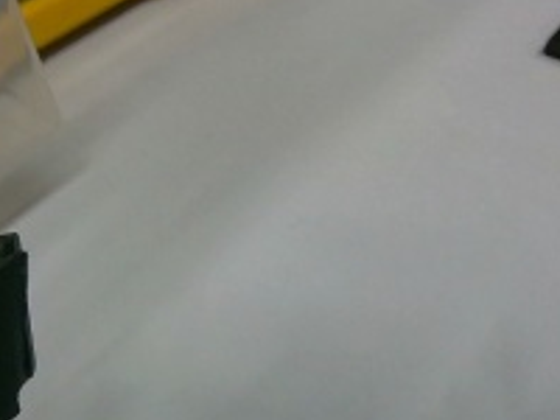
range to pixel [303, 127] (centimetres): 22.3
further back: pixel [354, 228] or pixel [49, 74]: pixel [49, 74]
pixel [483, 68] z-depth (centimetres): 24.0
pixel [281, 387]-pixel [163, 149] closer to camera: pixel [281, 387]
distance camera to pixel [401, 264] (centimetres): 17.7
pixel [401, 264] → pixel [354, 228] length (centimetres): 1.9
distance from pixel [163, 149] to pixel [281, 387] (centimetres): 10.3
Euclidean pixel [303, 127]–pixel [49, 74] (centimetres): 11.4
